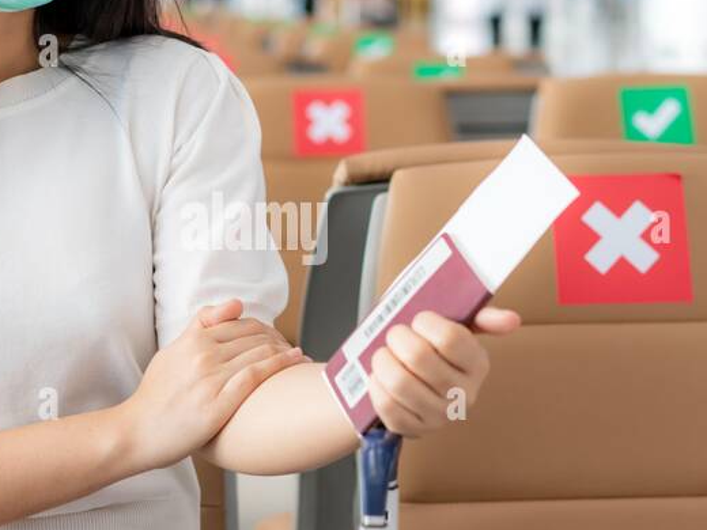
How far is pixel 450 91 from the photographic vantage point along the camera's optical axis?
4941mm

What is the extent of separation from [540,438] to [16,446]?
0.70 metres

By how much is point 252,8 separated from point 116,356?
124 feet

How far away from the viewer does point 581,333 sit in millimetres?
2123

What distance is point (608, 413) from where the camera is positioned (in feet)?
6.95

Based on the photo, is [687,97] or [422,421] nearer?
[422,421]

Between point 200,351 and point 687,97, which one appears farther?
point 687,97

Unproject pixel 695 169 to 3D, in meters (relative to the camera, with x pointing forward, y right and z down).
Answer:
(2.15, 0.38, -0.11)

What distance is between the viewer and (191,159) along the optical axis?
1.80m

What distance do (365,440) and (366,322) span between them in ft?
0.28

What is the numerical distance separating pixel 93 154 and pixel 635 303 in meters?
0.68

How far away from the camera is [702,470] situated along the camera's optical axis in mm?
2133

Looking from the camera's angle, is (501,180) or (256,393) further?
(256,393)

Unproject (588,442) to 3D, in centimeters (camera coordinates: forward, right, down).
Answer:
(212, 26, 20)

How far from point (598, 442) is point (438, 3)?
127ft

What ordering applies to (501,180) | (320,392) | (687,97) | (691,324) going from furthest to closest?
(687,97)
(691,324)
(320,392)
(501,180)

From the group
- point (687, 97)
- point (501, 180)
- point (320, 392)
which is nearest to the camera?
point (501, 180)

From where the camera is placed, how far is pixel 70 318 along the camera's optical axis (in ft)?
5.66

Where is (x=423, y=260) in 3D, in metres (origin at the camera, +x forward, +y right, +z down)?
(1.26, 0.05, 0.00)

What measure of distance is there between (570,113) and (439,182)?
6.75 feet

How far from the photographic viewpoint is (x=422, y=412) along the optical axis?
4.33 feet

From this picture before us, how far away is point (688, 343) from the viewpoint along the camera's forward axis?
213 centimetres

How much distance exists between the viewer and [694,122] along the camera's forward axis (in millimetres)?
4071
